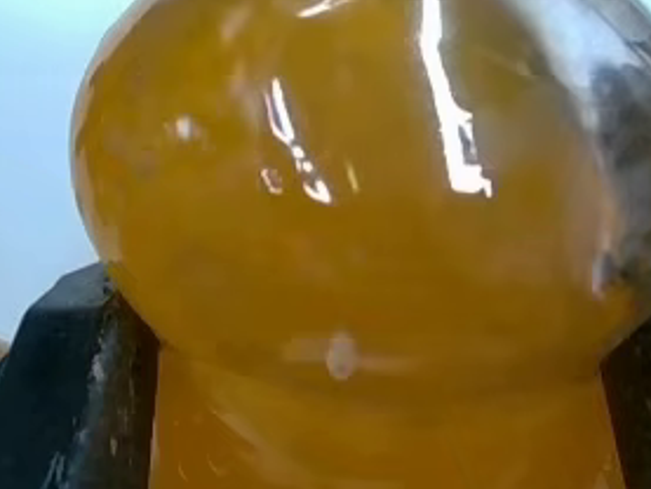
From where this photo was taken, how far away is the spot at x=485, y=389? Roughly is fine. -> 7 centimetres
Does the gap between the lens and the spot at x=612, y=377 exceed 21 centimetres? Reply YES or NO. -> NO
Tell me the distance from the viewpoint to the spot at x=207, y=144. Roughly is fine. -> 7 centimetres
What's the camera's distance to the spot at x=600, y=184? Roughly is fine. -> 7 centimetres
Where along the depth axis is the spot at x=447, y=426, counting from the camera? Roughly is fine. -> 8 centimetres
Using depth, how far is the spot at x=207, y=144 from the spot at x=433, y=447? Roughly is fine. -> 3 centimetres
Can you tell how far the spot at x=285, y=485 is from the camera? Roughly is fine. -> 8 centimetres
